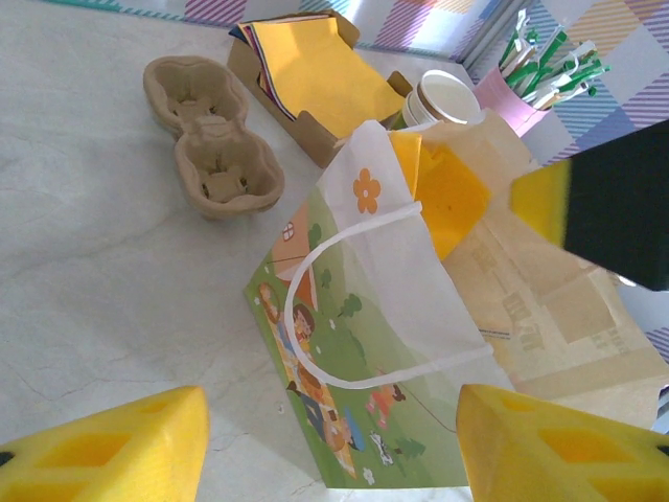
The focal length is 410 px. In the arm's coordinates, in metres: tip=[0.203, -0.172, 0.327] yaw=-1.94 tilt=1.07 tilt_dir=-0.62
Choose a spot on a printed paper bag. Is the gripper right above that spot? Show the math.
Printed paper bag: at (361, 314)
Where the gripper would land: (169, 481)
Gap right in the picture ≈ 0.079 m
Gap up in the picture ≈ 0.085 m
Picture right, in the arm's axes = (cos(yaw), sin(yaw)) = (cos(-1.94), sin(-1.94)) = (-0.361, -0.933)
Picture up, in the arm's axes = (-sin(yaw), cos(yaw)) = (0.933, -0.361)
Move = gap right × picture right + gap up × picture up = 0.079 × (-0.361, -0.933) + 0.085 × (0.933, -0.361) = (0.051, -0.104) m
Target = tip + move = (0.203, -0.172) + (0.051, -0.104) = (0.254, -0.276) m
Distance to move = √(0.051² + (-0.104)²) = 0.116 m
Lined up (within 0.02 m)? 0.116 ≥ 0.02, so no
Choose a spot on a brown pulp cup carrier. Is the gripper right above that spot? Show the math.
Brown pulp cup carrier: at (231, 175)
Where the gripper would land: (169, 481)
Gap right in the picture ≈ 0.006 m
Gap up in the picture ≈ 0.310 m
Picture right, in the arm's axes = (cos(yaw), sin(yaw)) = (cos(-1.94), sin(-1.94)) = (-0.361, -0.933)
Picture up, in the arm's axes = (-sin(yaw), cos(yaw)) = (0.933, -0.361)
Move = gap right × picture right + gap up × picture up = 0.006 × (-0.361, -0.933) + 0.310 × (0.933, -0.361) = (0.287, -0.118) m
Target = tip + move = (0.203, -0.172) + (0.287, -0.118) = (0.490, -0.290) m
Distance to move = √(0.287² + (-0.118)²) = 0.310 m
Lined up (within 0.02 m)? 0.310 ≥ 0.02, so no
